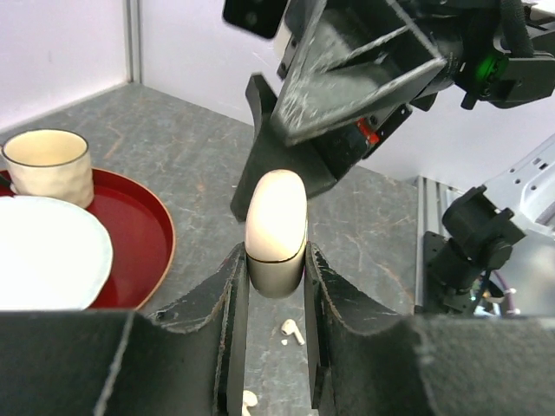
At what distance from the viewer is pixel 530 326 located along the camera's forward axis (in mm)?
34

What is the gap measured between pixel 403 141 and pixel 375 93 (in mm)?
645

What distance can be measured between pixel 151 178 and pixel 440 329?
1.868ft

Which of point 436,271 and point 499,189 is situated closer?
point 499,189

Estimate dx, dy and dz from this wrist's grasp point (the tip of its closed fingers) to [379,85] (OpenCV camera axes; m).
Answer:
(0.045, -0.074, 0.001)

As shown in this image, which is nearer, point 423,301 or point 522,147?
point 423,301

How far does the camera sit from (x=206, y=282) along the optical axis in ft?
0.331

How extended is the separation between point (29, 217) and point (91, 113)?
349 mm

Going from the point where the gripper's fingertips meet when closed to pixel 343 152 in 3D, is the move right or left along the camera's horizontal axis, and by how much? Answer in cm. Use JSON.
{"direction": "right", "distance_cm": 4.0}

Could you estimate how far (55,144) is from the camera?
0.435m

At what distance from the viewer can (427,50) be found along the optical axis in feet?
0.480

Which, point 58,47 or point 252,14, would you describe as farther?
point 58,47

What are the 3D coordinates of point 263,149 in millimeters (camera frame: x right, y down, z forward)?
(-12, -38, 214)

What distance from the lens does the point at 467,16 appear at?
0.235 meters

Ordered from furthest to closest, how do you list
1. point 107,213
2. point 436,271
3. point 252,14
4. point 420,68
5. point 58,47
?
point 58,47 > point 436,271 > point 107,213 > point 252,14 > point 420,68

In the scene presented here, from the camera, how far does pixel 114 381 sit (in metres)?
0.032

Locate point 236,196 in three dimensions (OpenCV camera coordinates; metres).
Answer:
(-0.026, -0.008, 0.194)

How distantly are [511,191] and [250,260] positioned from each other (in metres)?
0.403

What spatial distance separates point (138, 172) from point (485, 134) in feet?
2.171

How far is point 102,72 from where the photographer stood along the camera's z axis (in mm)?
751

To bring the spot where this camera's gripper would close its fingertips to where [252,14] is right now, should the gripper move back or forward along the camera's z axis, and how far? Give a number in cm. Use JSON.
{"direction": "forward", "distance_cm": 8.4}

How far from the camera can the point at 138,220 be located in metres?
0.470

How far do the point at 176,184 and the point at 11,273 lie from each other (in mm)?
256

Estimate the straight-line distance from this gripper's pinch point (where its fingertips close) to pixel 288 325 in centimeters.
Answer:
26.8

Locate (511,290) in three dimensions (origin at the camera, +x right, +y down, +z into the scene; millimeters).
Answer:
(353, 125, 519)

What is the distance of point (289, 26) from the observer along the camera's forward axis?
8.46 inches

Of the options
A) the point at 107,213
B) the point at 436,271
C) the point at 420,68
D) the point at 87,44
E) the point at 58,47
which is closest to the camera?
the point at 420,68
